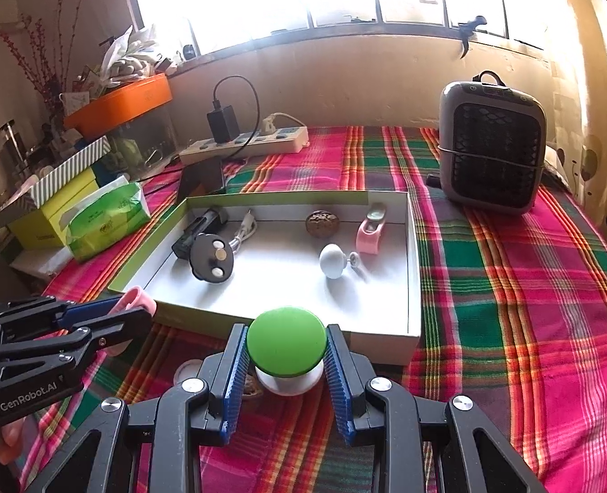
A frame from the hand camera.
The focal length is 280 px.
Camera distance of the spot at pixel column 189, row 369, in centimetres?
about 15.3cm
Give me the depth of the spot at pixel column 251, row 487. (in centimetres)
about 10.5cm
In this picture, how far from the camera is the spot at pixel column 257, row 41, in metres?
about 0.472m
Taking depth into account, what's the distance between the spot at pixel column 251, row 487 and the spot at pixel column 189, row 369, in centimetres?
about 8.4cm
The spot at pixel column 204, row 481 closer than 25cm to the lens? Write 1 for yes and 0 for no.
1
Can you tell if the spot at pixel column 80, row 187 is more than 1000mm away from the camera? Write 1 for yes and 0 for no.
0
